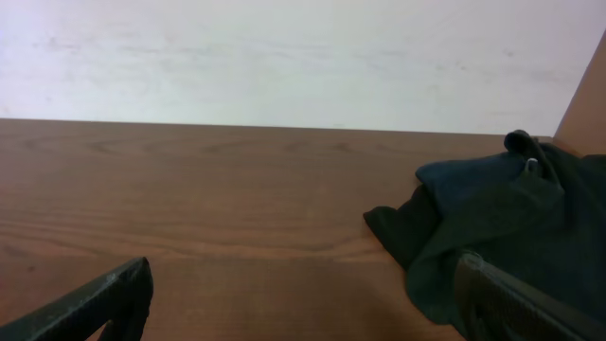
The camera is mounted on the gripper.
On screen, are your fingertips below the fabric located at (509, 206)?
Yes.
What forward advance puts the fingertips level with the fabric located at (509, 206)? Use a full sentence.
The approach depth from the fingertips to the fabric located at (509, 206) is about 18.7 cm.
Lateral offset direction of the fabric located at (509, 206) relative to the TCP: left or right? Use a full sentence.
The fabric located at (509, 206) is positioned to the gripper's right.
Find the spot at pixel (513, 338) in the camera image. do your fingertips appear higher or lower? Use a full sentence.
In the camera image, the fingertips appear higher than the spot at pixel (513, 338).
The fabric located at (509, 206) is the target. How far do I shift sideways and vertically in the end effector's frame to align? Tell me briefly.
You'd move 20.5 cm right and 8.7 cm down.
